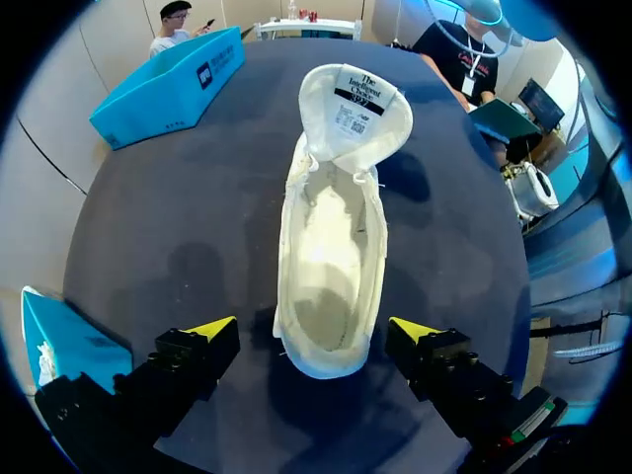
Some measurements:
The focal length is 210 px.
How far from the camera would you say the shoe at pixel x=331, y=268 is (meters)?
0.208 meters

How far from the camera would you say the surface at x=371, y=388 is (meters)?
0.183 meters

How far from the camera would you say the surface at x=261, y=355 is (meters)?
0.195 meters

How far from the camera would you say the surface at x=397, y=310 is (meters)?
0.213 meters

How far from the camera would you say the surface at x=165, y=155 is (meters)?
0.294 meters

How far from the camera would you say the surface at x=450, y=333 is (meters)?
0.066 meters

